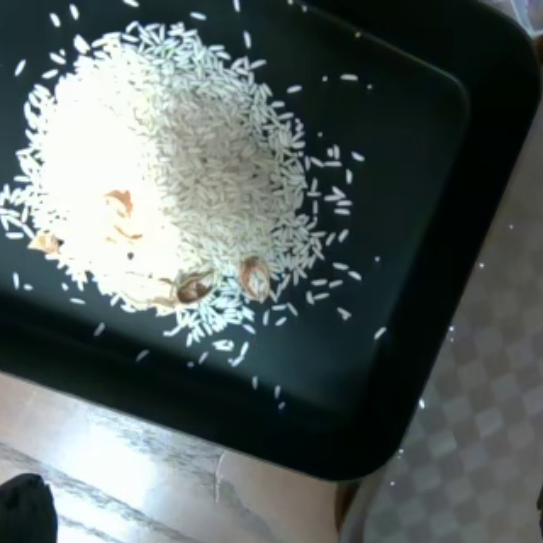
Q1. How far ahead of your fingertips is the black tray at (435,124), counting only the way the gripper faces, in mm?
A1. 182 millimeters

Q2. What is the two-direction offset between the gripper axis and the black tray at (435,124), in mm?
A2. 62 millimeters right, 38 millimeters up

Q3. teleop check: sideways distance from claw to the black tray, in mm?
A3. 62 millimeters right

